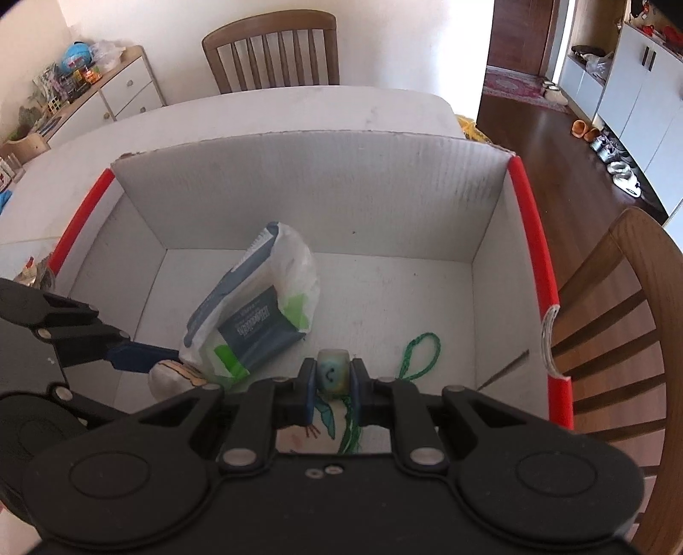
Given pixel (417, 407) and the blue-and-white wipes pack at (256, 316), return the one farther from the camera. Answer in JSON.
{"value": "blue-and-white wipes pack at (256, 316)"}
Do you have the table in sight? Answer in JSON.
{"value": true}
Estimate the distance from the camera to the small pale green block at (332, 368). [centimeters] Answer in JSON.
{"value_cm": 13.1}
